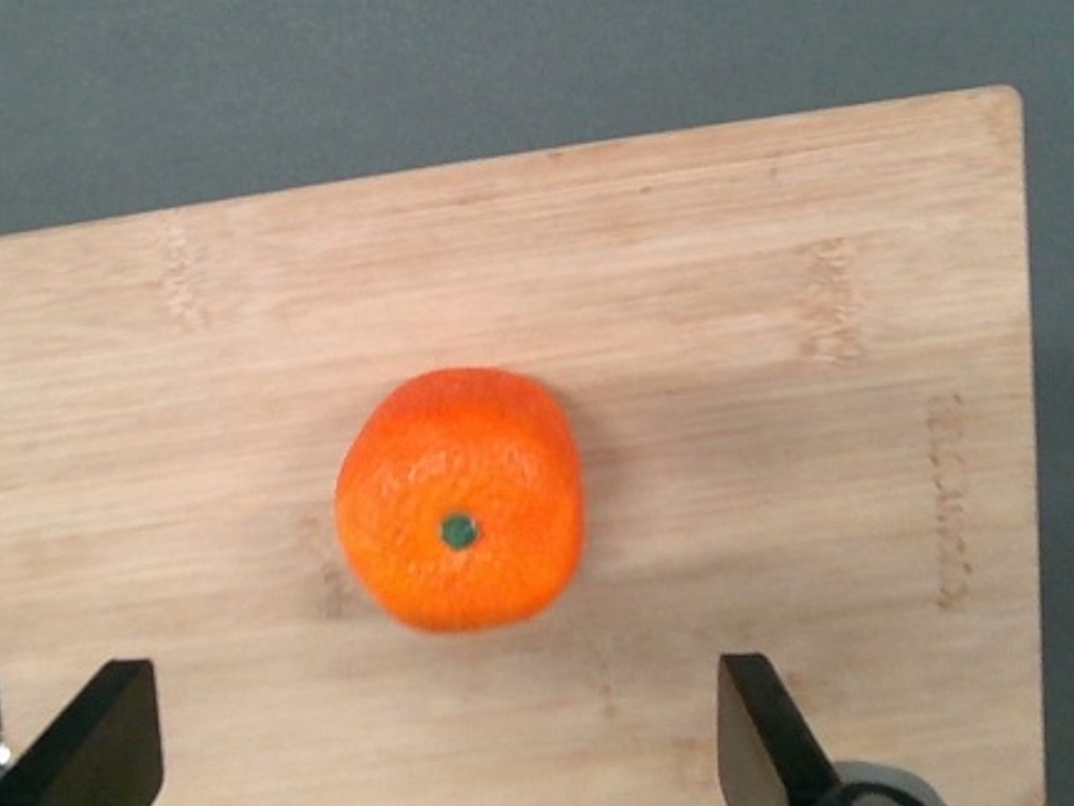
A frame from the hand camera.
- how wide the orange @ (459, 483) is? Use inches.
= 2.4
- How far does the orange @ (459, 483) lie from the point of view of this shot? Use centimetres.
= 22.9
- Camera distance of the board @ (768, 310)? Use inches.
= 10.8
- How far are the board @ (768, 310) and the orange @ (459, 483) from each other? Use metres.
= 0.106
